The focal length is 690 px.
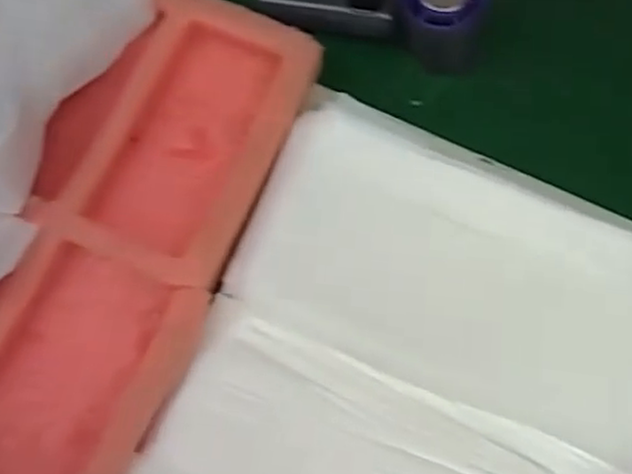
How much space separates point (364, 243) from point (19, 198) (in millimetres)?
203

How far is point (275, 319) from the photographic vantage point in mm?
423

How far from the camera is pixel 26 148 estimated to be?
0.394m

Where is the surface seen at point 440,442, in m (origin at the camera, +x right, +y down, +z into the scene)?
(0.066, 0.105, 0.391)

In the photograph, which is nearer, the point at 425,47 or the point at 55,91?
the point at 55,91

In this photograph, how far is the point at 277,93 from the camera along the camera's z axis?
1.408ft

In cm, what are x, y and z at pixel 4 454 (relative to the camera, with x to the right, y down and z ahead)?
(-16.2, 10.9, 39.6)

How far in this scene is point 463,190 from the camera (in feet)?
1.433

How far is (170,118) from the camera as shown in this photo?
0.430 metres

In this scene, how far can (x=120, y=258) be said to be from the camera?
41.1cm

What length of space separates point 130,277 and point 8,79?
0.130 meters

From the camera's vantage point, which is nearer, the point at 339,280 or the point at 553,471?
the point at 553,471

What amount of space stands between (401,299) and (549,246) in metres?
0.096

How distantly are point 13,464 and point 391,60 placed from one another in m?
0.314

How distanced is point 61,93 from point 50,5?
0.052 meters

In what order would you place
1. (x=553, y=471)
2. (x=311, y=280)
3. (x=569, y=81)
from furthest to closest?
(x=569, y=81) > (x=311, y=280) > (x=553, y=471)

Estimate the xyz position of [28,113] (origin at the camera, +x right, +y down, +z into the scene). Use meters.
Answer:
(-0.161, -0.071, 0.389)

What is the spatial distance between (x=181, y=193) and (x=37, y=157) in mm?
85

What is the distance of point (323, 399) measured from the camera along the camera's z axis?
0.395 metres

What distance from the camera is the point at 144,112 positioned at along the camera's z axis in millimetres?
429

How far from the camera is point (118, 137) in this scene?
1.392 ft

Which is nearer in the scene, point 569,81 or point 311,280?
point 311,280

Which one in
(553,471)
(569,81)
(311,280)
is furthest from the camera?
(569,81)
